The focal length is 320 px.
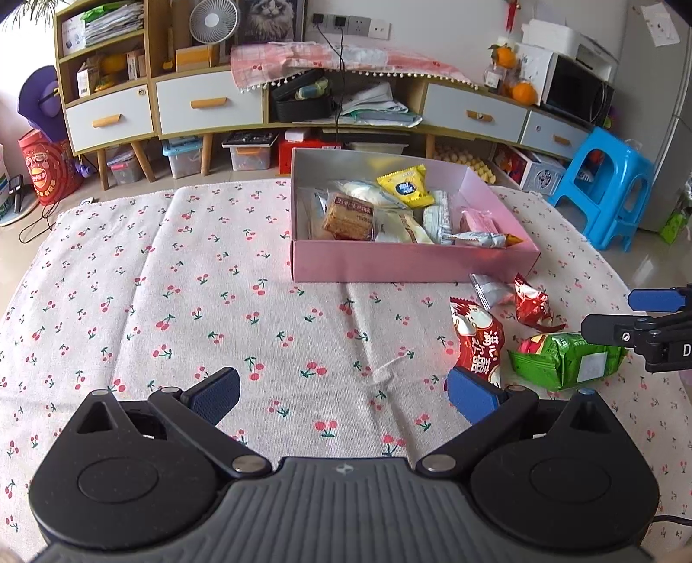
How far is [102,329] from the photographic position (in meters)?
0.216

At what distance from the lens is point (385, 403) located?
0.205 metres

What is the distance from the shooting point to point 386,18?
0.902 metres

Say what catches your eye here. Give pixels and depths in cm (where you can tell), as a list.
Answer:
- green packet (562, 362): 18.9 cm
- silver packet (488, 288): 27.4 cm
- cloth (195, 303): 24.8 cm
- pink box (411, 262): 27.1 cm
- blue plastic stool (606, 186)

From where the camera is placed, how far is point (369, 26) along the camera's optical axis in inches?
36.41

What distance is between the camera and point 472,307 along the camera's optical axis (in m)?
0.242

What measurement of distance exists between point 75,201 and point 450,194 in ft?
4.311

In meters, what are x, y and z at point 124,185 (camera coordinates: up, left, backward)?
(0.420, 0.845, -0.982)

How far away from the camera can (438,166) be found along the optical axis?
16.00 inches

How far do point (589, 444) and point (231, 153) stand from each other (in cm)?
120.3

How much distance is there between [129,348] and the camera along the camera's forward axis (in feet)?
0.687

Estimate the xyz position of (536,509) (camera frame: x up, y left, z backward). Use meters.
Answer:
(-0.037, -0.033, -0.039)

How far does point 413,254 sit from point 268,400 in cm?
16.2

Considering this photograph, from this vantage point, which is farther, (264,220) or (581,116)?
(581,116)

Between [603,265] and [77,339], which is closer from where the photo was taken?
[77,339]

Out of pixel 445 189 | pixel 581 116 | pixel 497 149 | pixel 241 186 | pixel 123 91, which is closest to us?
pixel 241 186

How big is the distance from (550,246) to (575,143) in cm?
123.9

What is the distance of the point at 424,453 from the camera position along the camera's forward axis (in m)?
0.185
